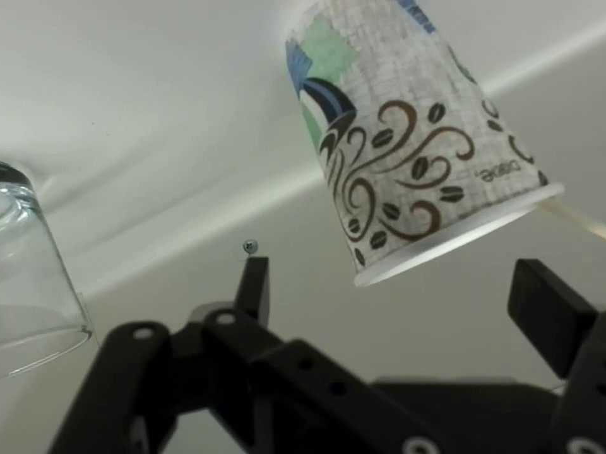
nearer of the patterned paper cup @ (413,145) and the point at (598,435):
point at (598,435)
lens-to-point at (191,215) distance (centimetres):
37.6
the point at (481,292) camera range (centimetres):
36.1
